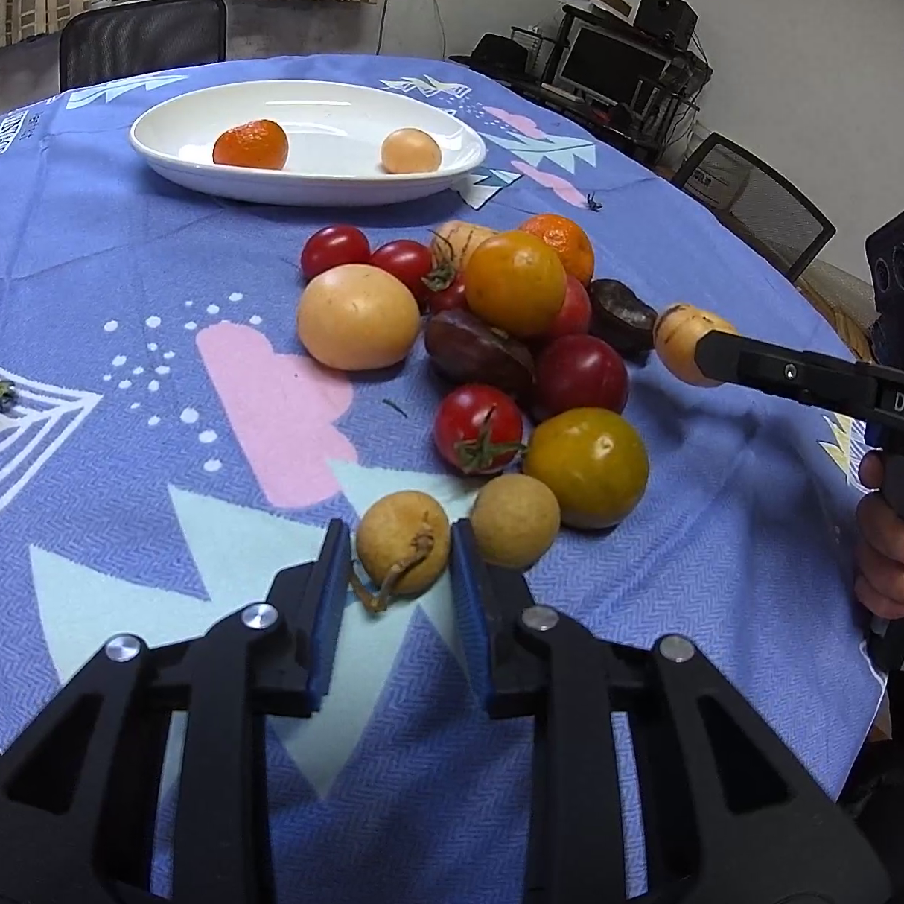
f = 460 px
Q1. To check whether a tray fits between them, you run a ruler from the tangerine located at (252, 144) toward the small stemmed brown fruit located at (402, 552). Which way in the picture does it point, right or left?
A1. Right.

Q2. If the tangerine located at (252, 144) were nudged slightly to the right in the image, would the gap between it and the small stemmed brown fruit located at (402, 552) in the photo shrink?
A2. Yes.

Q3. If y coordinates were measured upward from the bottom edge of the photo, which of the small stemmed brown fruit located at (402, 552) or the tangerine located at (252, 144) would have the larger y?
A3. The tangerine.

